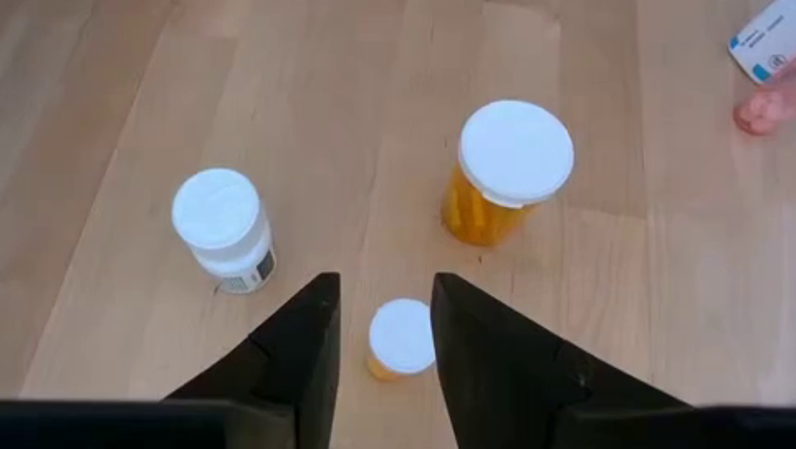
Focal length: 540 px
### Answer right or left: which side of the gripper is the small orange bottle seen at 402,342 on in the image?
right

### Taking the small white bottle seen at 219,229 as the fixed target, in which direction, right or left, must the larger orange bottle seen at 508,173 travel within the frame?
left

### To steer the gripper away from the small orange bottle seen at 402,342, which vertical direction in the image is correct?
up

